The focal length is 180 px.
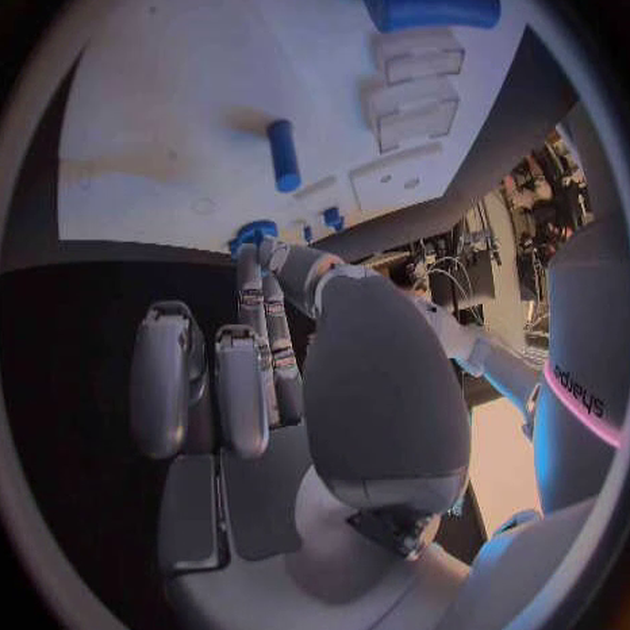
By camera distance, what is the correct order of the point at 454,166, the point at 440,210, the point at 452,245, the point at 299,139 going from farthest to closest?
the point at 452,245 → the point at 440,210 → the point at 454,166 → the point at 299,139

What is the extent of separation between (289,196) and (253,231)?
6.7cm

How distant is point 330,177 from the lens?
0.593 feet

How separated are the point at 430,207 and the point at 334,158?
0.983 ft

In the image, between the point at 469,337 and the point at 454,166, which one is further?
the point at 469,337

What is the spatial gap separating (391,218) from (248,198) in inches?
12.17

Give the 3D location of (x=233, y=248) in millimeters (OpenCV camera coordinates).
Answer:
(-124, -82, 252)

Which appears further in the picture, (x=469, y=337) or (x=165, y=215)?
(x=469, y=337)

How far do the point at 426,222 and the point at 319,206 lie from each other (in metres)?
0.366

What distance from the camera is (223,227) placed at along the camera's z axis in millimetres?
208

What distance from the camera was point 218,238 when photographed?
9.02 inches

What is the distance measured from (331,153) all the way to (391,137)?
0.057 m

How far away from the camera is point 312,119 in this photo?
0.106m

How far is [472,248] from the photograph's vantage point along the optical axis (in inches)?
46.87

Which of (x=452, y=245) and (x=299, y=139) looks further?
(x=452, y=245)

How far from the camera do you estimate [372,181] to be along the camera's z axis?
7.75 inches

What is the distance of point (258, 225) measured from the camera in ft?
0.743

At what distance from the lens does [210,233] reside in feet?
0.682

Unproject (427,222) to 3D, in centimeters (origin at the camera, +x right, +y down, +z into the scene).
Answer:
(31.5, -20.7, 42.7)

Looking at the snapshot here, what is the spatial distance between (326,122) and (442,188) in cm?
26.0

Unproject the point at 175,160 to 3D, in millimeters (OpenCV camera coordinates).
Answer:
(-101, -91, 90)

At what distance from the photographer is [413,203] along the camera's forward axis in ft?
0.937

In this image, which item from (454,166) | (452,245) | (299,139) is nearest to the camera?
(299,139)
